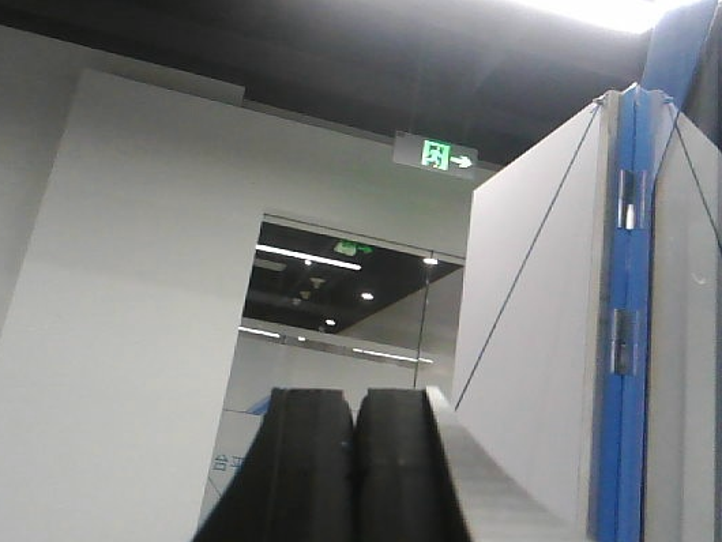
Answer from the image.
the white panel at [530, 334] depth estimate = 1.447 m
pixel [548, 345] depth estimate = 1.364 m
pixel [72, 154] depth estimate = 3.799 m
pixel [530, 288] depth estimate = 1.497 m
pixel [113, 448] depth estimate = 3.549 m
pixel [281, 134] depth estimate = 4.210 m
